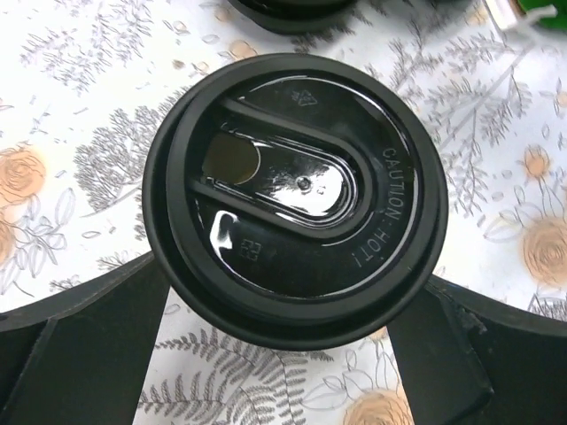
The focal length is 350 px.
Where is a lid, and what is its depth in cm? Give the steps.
Location: (302, 181)
Edges: (185, 105), (406, 301)
Size in the image = √((406 − 185)² + (301 − 105)²) = 295 px
Actual size ≈ 8.3 cm
Depth = focal length × actual size ÷ size in the image = 350 × 8.3 ÷ 295 = 9.8 cm
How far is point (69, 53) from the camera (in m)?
0.20
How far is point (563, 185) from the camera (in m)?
0.21
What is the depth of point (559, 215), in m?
0.21
